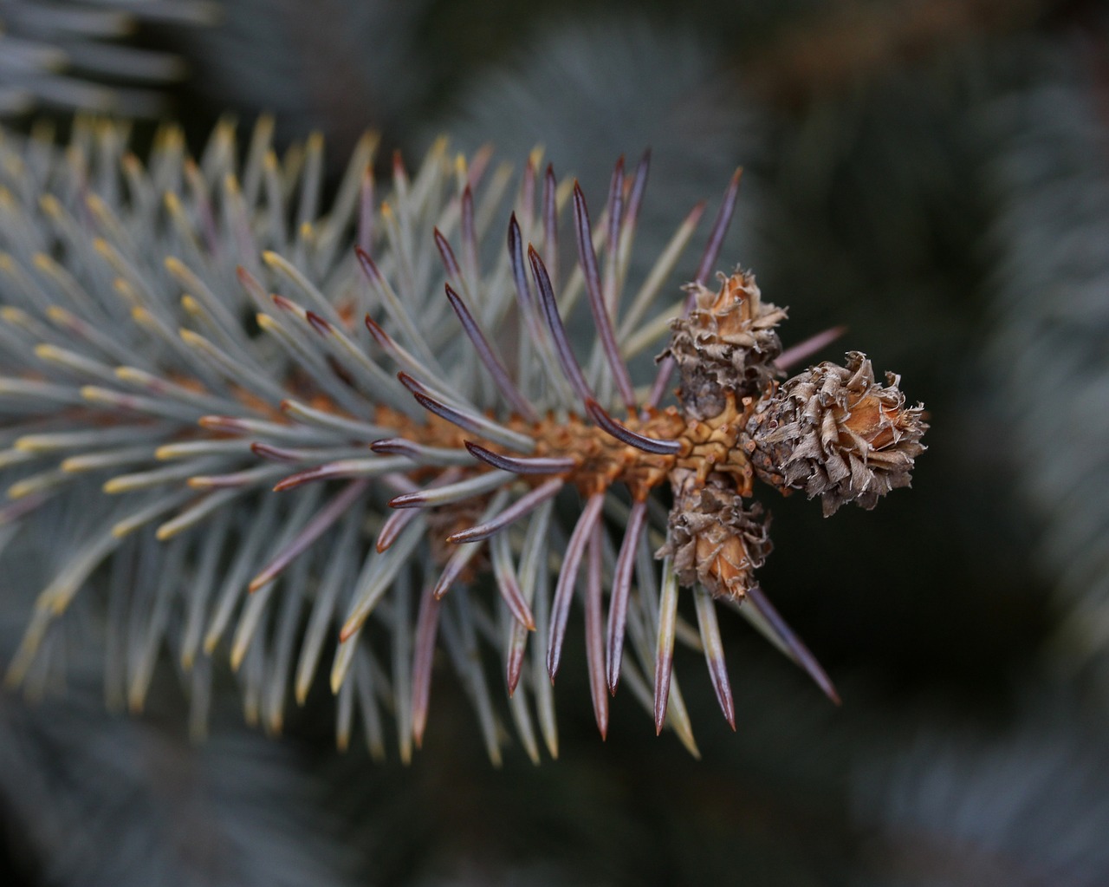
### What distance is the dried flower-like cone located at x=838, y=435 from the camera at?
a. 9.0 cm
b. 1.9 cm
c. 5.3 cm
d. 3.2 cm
a.

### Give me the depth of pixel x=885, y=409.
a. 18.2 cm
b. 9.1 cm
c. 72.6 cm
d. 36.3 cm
b.

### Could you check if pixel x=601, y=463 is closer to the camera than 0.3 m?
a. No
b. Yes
b.

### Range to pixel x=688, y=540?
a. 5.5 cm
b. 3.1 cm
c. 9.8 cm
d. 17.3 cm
c.

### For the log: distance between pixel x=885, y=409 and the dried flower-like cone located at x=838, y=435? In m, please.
0.004 m

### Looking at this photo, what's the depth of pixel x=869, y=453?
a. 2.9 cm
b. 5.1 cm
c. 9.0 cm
c.

